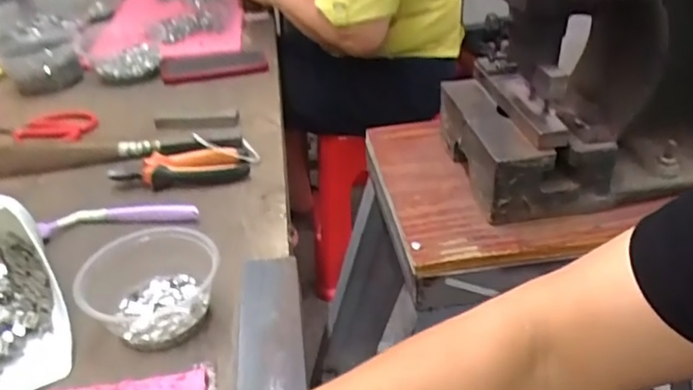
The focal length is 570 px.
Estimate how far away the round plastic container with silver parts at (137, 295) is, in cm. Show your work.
Edge pixels: (73, 288), (212, 288)
True size across the view ≈ 11.4 cm
Size in pixels = 212 - 73 = 139 px
Depth = focal length · true size / size in pixels = 570 · 11.4 / 139 = 46.7 cm
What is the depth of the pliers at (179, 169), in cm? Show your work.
Edge pixels: (108, 177), (247, 162)
True size across the view ≈ 15.9 cm
Size in pixels = √((247 - 108)² + (177 - 162)²) = 140 px
Depth = focal length · true size / size in pixels = 570 · 15.9 / 140 = 64.7 cm
